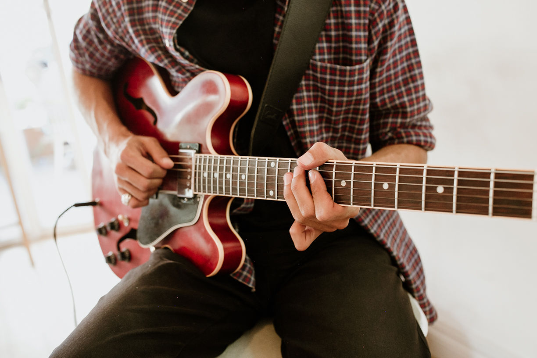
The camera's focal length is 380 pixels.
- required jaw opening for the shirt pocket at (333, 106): 4.5 in
